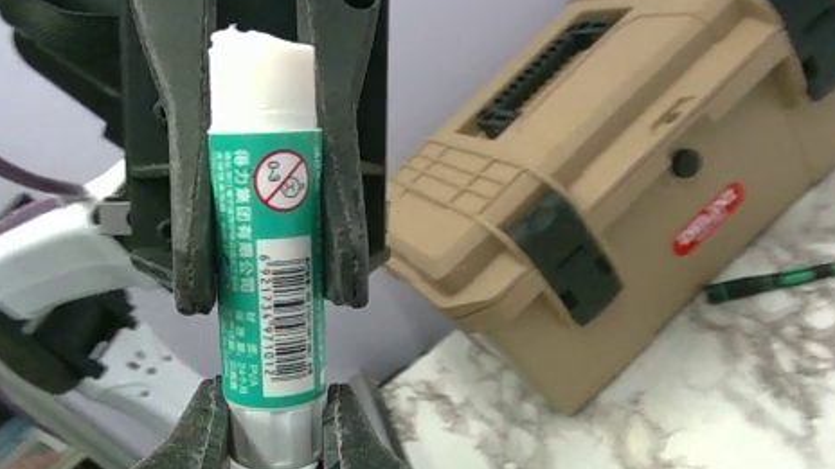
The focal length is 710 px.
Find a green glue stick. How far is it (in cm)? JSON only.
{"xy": [263, 83], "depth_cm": 10.8}
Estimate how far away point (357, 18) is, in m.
0.153
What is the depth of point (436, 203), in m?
0.608
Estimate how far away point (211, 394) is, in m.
0.131
